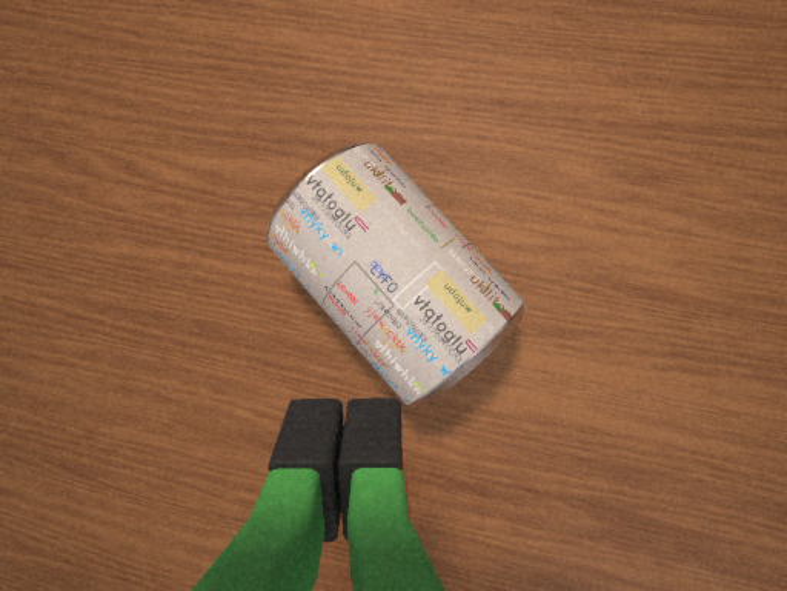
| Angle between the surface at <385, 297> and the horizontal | 12° |
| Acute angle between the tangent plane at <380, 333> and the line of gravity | 58° |
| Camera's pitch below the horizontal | 82° |
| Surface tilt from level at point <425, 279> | 15° |
